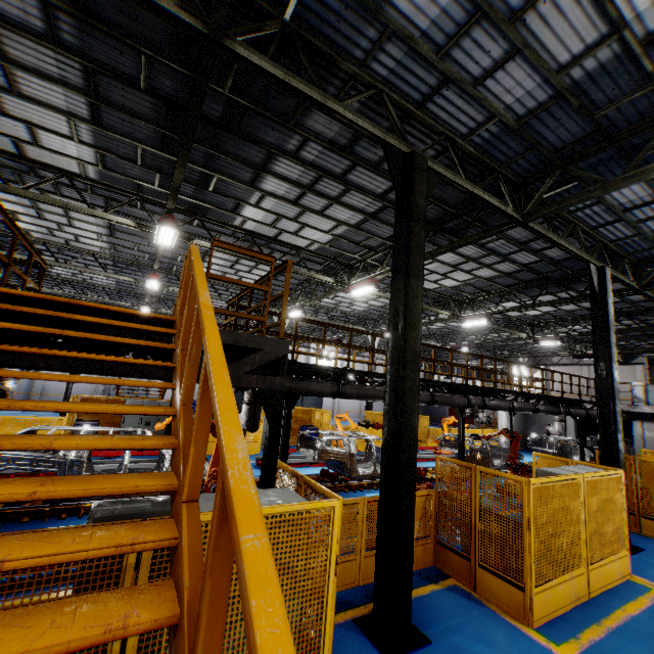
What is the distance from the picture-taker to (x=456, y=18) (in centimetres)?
499

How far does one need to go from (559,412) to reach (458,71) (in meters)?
16.3

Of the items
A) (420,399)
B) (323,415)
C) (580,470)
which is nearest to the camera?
(580,470)

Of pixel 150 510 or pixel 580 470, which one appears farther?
pixel 580 470

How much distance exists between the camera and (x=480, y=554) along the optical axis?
20.6 feet

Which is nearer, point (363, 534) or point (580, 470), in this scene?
point (363, 534)

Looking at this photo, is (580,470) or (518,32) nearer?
(518,32)

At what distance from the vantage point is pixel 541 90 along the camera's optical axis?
5988 mm

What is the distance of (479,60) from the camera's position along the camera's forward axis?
5566 mm

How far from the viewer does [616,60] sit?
5371 millimetres

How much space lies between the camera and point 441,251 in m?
10.2

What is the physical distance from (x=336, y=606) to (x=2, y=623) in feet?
17.9

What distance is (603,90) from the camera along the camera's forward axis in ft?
19.3

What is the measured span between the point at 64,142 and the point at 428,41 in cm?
911

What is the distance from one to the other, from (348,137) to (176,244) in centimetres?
1015

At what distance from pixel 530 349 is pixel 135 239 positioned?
113 ft

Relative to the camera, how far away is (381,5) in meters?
4.91

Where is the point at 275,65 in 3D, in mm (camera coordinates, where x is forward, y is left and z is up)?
(4926, 777, 3933)

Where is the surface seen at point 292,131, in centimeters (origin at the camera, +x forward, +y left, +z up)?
(748, 78, 448)

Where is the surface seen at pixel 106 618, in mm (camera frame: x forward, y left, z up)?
(1444, 973, -1289)

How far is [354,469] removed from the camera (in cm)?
1159

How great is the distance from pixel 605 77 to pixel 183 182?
33.0 feet

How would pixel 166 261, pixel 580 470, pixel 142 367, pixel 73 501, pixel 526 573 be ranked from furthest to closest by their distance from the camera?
pixel 166 261
pixel 73 501
pixel 580 470
pixel 526 573
pixel 142 367
